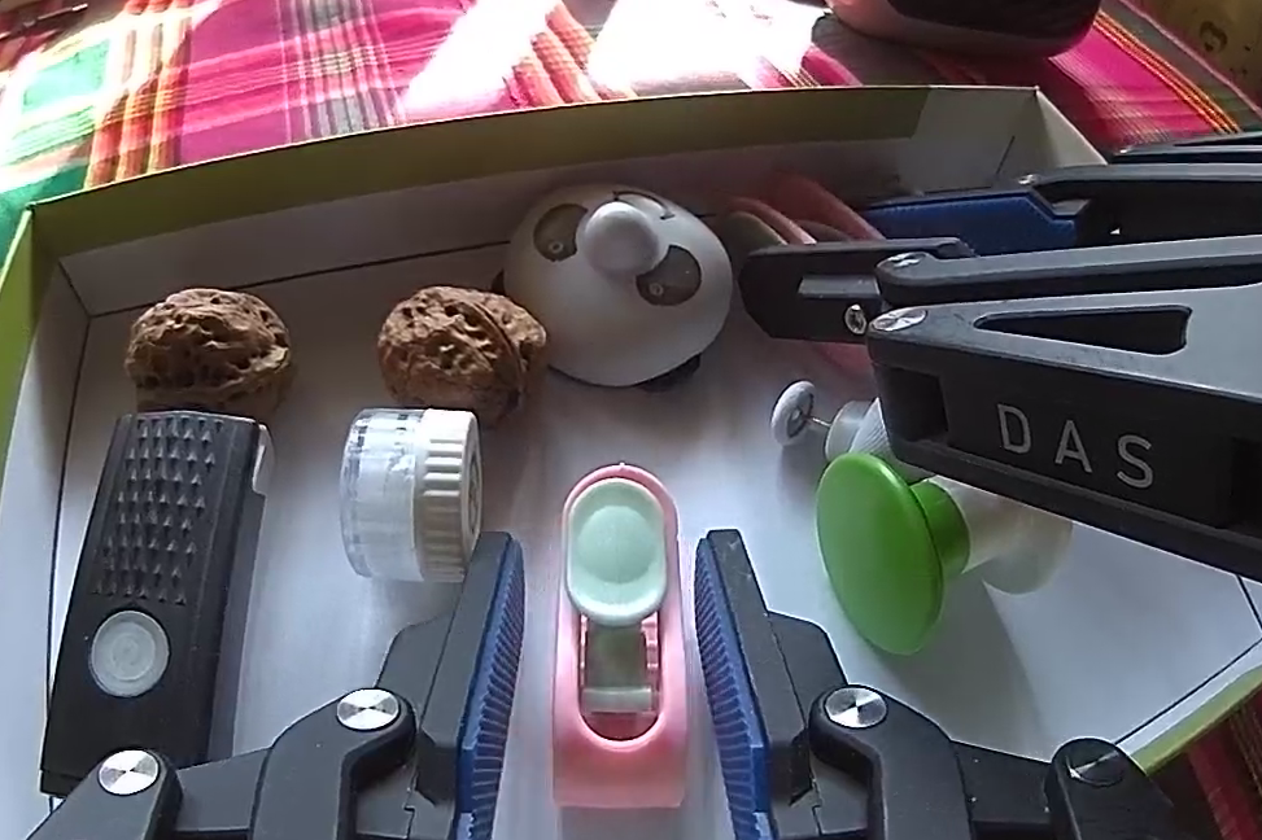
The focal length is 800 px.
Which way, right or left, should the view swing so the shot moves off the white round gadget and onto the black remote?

Left

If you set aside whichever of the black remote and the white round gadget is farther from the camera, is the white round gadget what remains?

No

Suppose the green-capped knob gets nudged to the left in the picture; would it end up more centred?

Yes

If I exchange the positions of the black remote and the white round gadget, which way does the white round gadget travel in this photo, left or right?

Left

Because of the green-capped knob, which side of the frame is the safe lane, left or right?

Left

